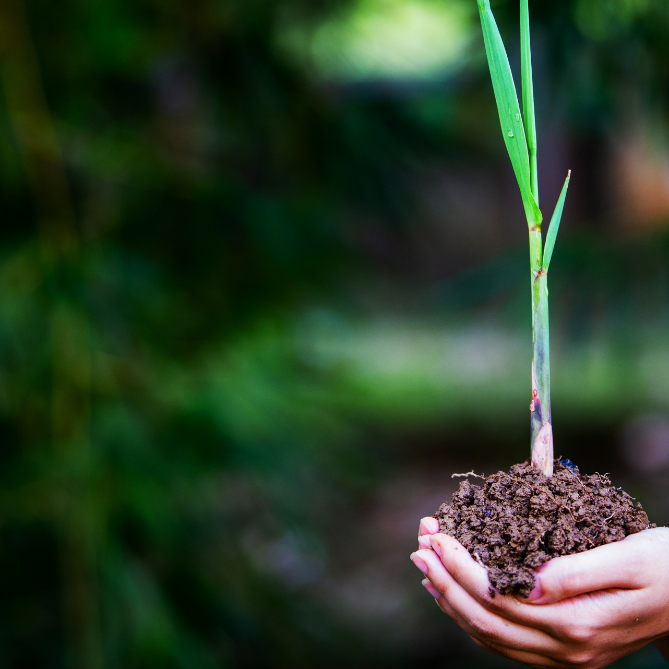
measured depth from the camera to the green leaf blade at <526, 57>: 0.603 meters.
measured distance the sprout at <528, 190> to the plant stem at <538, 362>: 0.099 meters.
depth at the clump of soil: 0.587 meters.
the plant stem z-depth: 0.598 meters.
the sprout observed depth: 0.604 meters.
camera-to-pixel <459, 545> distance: 0.587 meters.
